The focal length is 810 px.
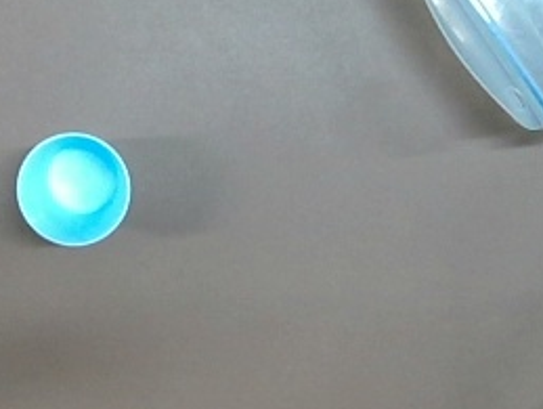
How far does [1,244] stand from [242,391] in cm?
22.5

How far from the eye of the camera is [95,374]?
633 millimetres

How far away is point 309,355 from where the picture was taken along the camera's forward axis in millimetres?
658

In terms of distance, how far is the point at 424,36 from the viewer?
0.641 metres

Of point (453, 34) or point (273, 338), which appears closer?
point (453, 34)

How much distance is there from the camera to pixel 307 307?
0.653 m

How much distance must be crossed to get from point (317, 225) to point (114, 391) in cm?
20.8

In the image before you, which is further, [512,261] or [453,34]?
[512,261]

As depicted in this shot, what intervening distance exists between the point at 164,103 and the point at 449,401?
330 mm

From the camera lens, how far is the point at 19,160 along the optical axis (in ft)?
1.981

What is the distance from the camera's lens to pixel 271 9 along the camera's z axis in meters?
0.620

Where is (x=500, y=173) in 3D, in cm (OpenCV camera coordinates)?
(17.1, -2.4, 66.2)

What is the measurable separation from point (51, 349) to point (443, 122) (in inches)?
13.81

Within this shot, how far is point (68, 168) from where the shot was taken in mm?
589

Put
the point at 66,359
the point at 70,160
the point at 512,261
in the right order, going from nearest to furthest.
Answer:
the point at 70,160 < the point at 66,359 < the point at 512,261

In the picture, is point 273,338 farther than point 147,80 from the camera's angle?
Yes

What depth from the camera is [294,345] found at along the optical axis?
0.655 m

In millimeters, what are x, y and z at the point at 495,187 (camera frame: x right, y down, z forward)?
(168, -12, 664)

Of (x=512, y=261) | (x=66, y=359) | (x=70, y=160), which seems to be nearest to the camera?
(x=70, y=160)

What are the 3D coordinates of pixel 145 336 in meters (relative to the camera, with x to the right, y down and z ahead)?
(-0.100, 0.105, 0.636)

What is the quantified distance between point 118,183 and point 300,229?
14.9cm

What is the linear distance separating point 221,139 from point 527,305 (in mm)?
275

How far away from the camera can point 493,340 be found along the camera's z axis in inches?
26.75
